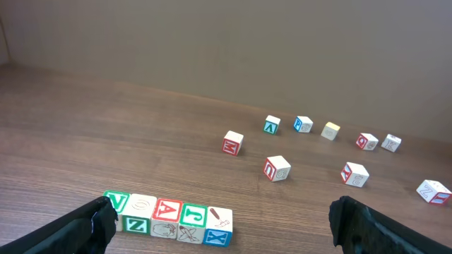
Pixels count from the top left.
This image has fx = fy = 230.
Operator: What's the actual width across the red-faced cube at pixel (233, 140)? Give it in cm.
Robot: Approx. 3.0 centimeters.
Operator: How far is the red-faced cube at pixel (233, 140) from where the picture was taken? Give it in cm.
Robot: Approx. 40.7 centimeters.
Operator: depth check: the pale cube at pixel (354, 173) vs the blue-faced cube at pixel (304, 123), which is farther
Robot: The blue-faced cube.
